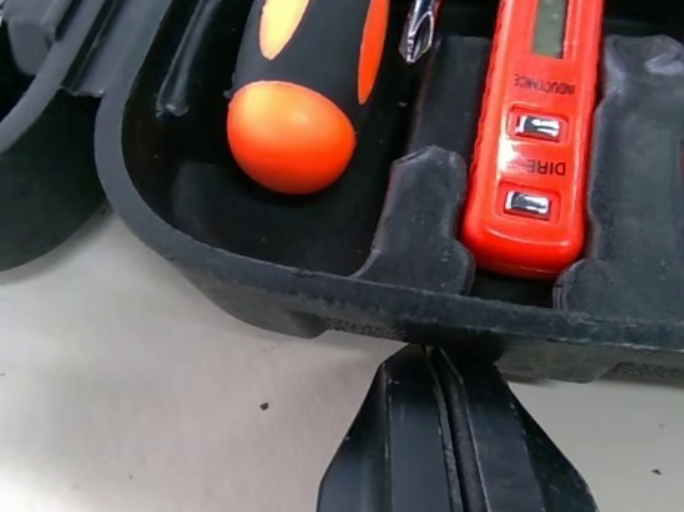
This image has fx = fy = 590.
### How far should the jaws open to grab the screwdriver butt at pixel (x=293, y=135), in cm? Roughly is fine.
Edge to edge, the screwdriver butt at pixel (x=293, y=135) spans 2 centimeters.

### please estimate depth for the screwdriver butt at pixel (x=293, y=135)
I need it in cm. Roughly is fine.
The distance between the lens and the screwdriver butt at pixel (x=293, y=135) is 9 centimeters.

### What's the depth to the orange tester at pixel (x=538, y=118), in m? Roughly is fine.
The distance from the camera to the orange tester at pixel (x=538, y=118) is 0.09 meters.

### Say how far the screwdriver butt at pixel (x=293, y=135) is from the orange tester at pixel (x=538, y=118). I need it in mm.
As the crow flies, the screwdriver butt at pixel (x=293, y=135) to the orange tester at pixel (x=538, y=118) is 39 millimeters.

